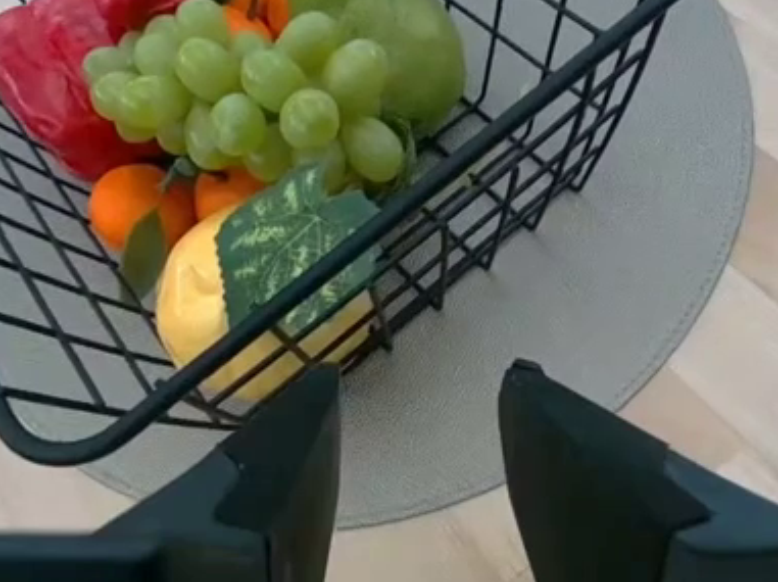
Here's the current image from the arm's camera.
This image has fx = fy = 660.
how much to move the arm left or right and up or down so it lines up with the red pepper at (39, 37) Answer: Left 147 mm, up 51 mm.
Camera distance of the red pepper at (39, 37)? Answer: 272 mm.
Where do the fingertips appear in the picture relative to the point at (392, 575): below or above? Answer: Above.
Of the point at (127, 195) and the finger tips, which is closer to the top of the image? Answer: The point at (127, 195).
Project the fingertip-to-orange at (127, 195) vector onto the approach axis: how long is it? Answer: 159 mm.
